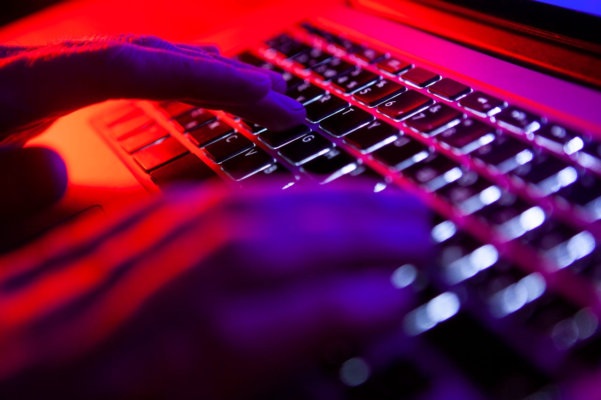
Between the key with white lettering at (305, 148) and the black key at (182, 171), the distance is 37 millimeters.
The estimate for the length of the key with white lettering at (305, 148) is 15 millimeters.
